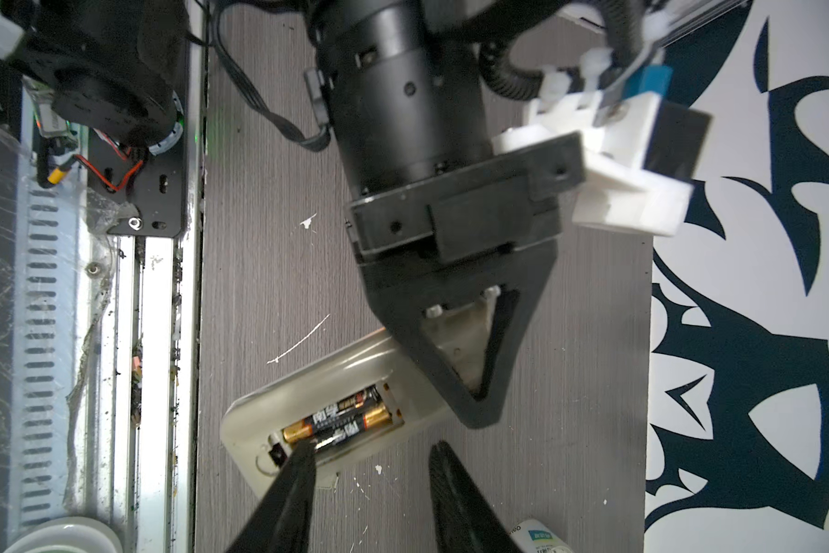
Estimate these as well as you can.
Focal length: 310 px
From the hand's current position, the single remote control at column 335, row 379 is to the left.
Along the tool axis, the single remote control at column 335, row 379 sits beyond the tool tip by 38 mm.
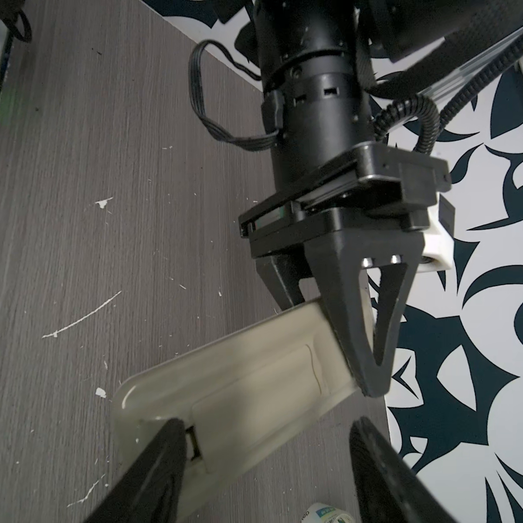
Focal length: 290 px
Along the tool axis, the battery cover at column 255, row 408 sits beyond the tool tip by 15 mm.
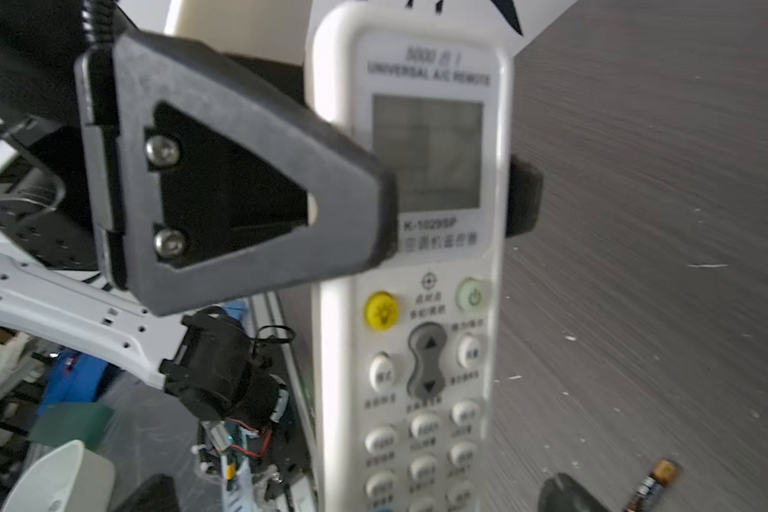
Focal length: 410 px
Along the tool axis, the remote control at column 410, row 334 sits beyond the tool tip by 13 mm.
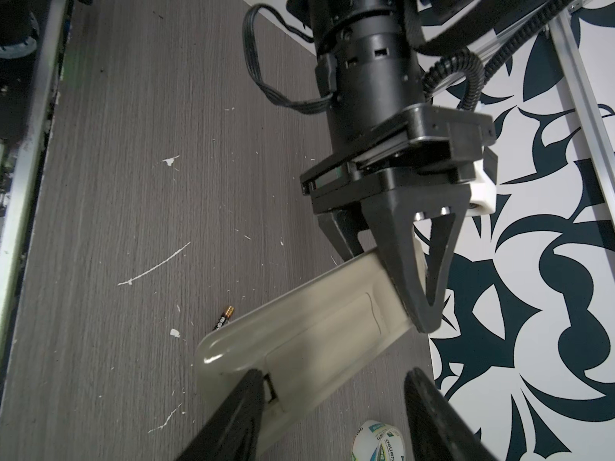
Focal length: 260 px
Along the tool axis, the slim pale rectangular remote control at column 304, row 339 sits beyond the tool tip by 17 mm.
